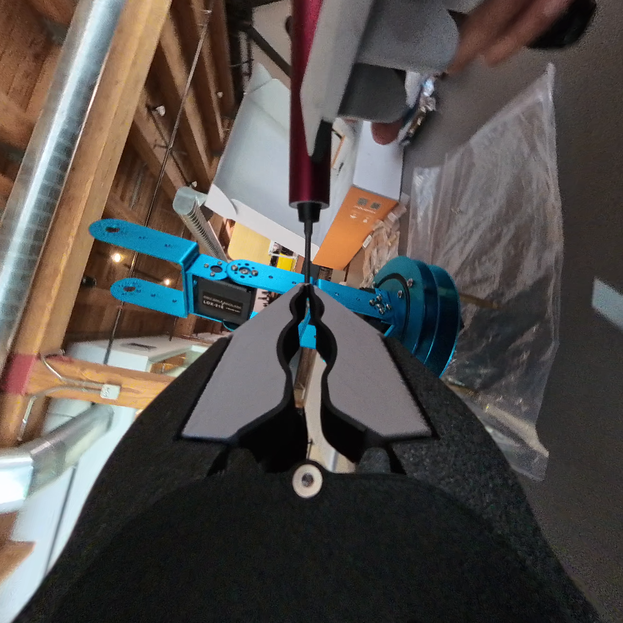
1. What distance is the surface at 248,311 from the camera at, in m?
0.199m.
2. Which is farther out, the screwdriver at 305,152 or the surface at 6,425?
The surface at 6,425.
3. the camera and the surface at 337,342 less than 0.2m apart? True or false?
True.
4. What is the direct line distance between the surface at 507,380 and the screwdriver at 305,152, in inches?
7.8in.
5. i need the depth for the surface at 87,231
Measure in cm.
255.8cm.
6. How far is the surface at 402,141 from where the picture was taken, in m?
0.449m.
